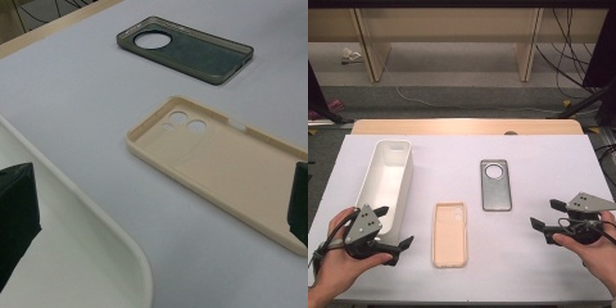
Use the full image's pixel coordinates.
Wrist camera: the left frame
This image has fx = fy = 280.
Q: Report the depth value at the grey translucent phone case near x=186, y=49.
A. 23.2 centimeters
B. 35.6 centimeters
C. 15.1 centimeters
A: B
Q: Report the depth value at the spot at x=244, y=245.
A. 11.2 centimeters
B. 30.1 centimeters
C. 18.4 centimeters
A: C
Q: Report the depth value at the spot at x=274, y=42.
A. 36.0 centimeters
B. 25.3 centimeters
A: A
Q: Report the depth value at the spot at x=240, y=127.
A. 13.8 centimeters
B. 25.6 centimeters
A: B
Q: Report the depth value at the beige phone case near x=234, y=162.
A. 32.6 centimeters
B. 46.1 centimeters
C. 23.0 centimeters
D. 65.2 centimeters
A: C
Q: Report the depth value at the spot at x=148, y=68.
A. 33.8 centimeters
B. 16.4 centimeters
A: A
